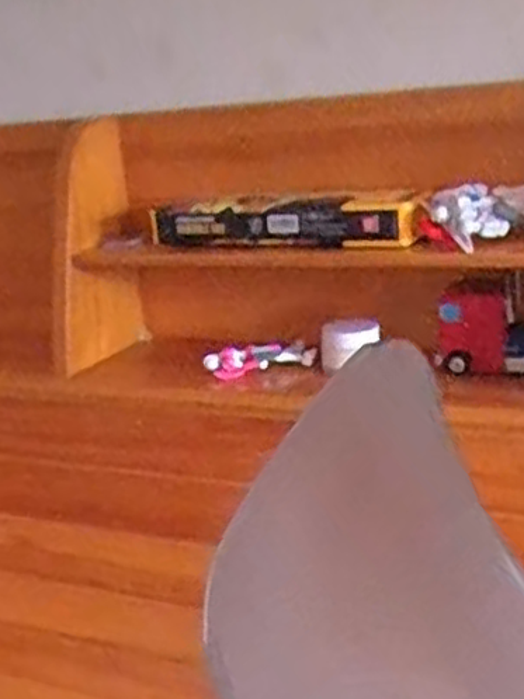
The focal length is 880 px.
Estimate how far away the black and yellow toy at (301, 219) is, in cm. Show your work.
Edge pixels: (150, 219), (418, 219)
True span ~ 24.7 cm
Apparent span = 418 - 150 = 268 px
Depth = focal length * true span / apparent span = 880 * 24.7 / 268 = 81.1 cm
